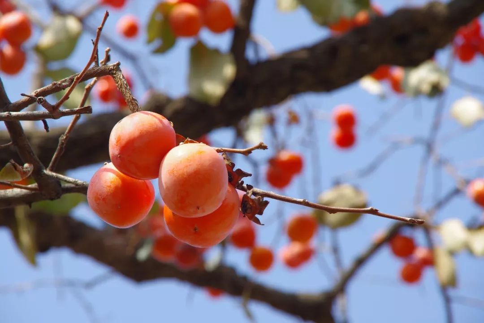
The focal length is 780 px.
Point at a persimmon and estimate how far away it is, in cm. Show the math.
Location: (205, 223)
Endpoints: (173, 235), (238, 211)
Span in the image = sqrt((238 - 173)^2 + (235 - 211)^2) = 69 px
Physical span: about 5.2 cm
Distance = focal length * physical span / span in the image = 780 * 5.2 / 69 = 58.8 cm
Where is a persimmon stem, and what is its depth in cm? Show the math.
Location: (330, 208)
Endpoints: (238, 188), (423, 223)
Span in the image = sqrt((423 - 238)^2 + (223 - 188)^2) = 188 px
Physical span: about 13.6 cm
Distance = focal length * physical span / span in the image = 780 * 13.6 / 188 = 56.4 cm
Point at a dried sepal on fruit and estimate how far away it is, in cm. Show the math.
Location: (253, 206)
Endpoints: (247, 184), (258, 224)
Span in the image = sqrt((258 - 247)^2 + (224 - 184)^2) = 41 px
Physical span: about 3.0 cm
Distance = focal length * physical span / span in the image = 780 * 3.0 / 41 = 57.1 cm
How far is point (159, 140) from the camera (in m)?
0.568
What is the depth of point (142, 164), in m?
0.569
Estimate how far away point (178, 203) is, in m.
0.557
